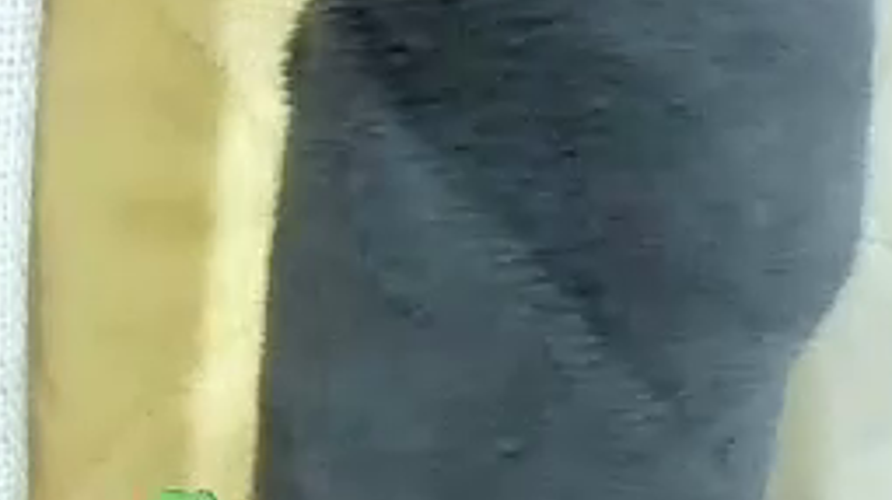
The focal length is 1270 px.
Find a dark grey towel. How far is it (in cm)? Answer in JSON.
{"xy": [582, 50], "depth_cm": 15.3}
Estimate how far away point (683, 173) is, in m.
0.157
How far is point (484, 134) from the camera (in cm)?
15.7
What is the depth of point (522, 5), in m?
0.152
